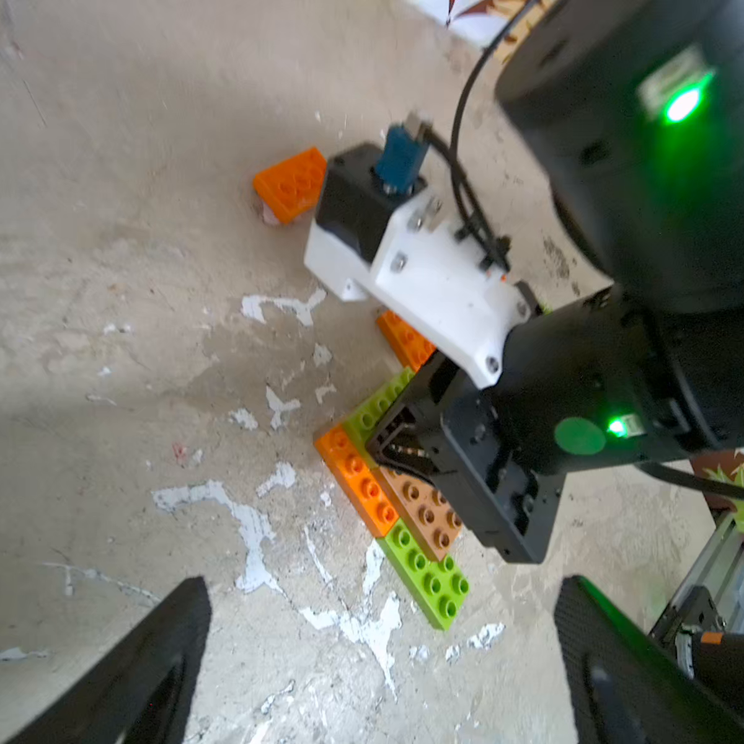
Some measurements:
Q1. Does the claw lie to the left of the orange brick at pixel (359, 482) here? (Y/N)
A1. N

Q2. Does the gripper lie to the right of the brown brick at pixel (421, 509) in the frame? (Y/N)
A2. N

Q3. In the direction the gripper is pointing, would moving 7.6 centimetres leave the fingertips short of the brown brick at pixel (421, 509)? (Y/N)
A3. Y

